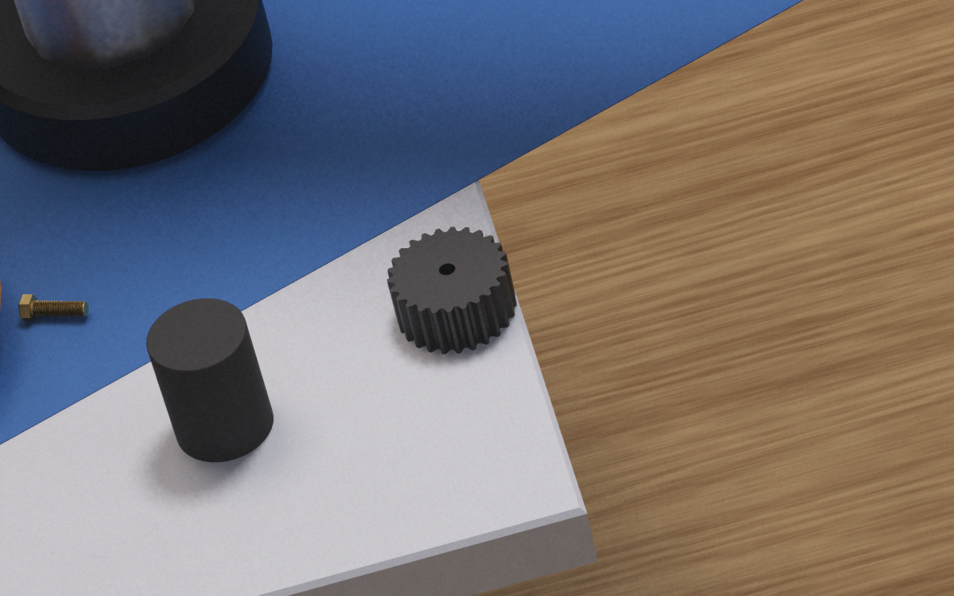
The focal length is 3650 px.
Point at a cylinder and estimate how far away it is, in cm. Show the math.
Position in the image: (210, 379)
Endpoints: (185, 301), (236, 458)
Size in pixels = sqrt((236 - 185)^2 + (458 - 301)^2) = 165 px
Physical size: about 6.0 cm
Depth = focal length * physical size / size in pixels = 3650 * 6.0 / 165 = 132.7 cm
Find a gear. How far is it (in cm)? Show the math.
Position in the image: (452, 290)
Endpoints: (437, 228), (464, 347)
Size in pixels = sqrt((464 - 437)^2 + (347 - 228)^2) = 122 px
Physical size: about 4.8 cm
Depth = focal length * physical size / size in pixels = 3650 * 4.8 / 122 = 143.6 cm
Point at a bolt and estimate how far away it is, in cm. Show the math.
Position in the image: (49, 308)
Endpoints: (19, 308), (88, 308)
Size in pixels = 88 - 19 = 69 px
Physical size: about 2.7 cm
Depth = focal length * physical size / size in pixels = 3650 * 2.7 / 69 = 142.8 cm
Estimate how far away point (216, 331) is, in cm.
130.3
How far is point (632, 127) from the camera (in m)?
2.391
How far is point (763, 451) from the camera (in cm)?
216.9
